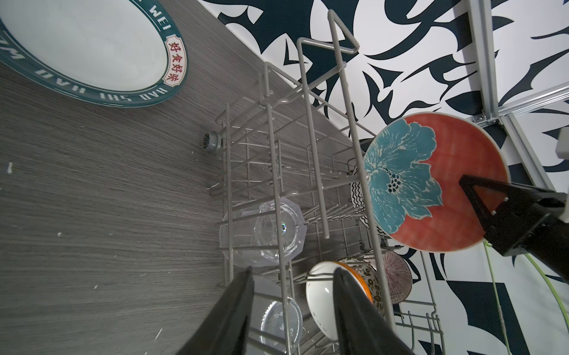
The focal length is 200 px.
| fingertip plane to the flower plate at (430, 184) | 230 mm |
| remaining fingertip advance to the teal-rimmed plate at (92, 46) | 217 mm |
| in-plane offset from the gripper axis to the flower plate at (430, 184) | 239 mm to the right; 84 mm down |
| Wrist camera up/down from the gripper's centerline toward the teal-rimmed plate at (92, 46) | up |
